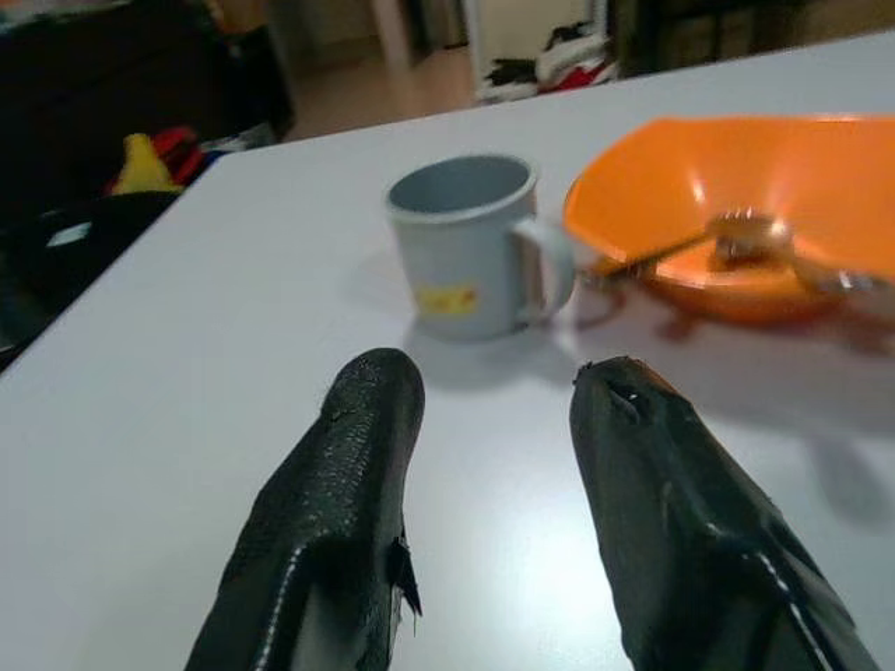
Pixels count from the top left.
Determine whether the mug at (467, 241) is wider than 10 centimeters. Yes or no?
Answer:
No.
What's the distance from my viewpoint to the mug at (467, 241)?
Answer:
Estimated at 27.6 centimeters.
